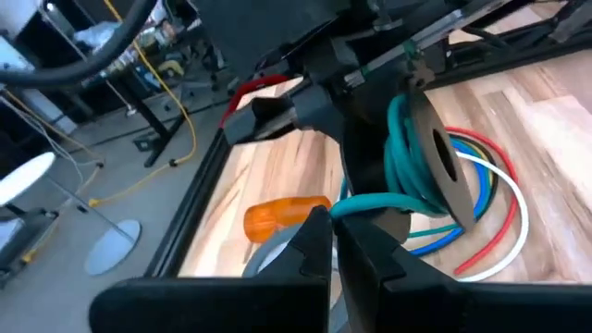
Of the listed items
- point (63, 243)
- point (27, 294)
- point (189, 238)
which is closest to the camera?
point (189, 238)

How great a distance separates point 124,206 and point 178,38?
132.7 cm

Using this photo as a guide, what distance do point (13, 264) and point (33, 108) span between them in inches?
100.56

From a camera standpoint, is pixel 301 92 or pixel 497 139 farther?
pixel 497 139

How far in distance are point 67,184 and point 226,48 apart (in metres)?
3.80

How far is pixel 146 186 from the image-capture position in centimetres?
235.7

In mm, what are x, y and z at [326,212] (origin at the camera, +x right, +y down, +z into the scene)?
(9, 14, 97)

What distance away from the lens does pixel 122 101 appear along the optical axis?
161.90 inches

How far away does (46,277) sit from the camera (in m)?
2.02

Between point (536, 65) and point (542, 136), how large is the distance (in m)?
0.14

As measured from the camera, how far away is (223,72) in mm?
3394

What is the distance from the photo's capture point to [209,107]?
2.99 m

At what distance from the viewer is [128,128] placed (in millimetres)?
3538

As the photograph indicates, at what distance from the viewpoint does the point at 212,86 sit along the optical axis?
3.32 m

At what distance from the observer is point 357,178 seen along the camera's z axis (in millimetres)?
137

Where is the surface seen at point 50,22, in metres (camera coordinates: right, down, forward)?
(-2.779, -1.643, 3.316)

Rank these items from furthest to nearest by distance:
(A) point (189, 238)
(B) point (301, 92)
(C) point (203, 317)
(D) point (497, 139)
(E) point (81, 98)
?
(E) point (81, 98) > (A) point (189, 238) > (D) point (497, 139) > (B) point (301, 92) > (C) point (203, 317)

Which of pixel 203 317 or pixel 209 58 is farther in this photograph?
pixel 209 58

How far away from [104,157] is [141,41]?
1.90m

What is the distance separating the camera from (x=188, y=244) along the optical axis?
0.42 meters

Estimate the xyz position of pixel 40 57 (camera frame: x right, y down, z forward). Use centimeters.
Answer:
(-324.2, -140.0, 371.4)

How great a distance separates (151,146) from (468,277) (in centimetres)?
296.6

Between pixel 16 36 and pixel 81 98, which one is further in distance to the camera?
pixel 81 98
